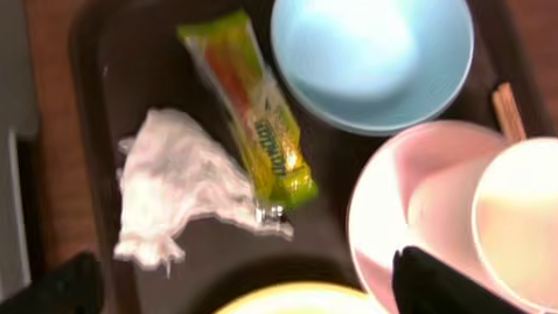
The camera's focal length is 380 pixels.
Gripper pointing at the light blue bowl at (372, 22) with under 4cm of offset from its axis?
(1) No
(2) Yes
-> (1)
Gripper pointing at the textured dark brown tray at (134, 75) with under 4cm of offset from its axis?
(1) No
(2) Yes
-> (1)
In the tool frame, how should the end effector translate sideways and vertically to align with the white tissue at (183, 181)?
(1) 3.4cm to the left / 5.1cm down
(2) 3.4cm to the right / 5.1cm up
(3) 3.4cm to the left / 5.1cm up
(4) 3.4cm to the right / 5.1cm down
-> (1)
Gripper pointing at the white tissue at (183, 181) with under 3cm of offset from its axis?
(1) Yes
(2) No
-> (2)
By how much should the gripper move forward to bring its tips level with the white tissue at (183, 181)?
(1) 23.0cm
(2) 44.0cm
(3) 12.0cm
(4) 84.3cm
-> (3)
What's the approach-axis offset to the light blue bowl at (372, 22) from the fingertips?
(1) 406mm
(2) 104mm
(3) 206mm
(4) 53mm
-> (3)
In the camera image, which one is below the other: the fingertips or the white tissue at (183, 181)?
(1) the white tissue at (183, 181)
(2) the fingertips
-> (2)
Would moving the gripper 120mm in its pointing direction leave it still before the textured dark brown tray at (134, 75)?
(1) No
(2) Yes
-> (2)
